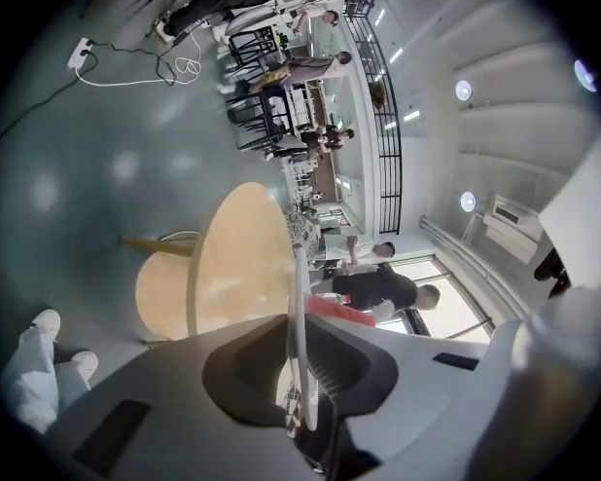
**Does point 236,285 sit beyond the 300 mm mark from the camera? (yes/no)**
No.

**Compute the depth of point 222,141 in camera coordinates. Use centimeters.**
123.0 cm.

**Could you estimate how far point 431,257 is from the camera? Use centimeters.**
333.7 cm.

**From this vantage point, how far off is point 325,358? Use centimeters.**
8.0 cm.

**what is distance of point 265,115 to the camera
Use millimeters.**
1425 mm.

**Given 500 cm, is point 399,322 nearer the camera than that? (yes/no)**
Yes.

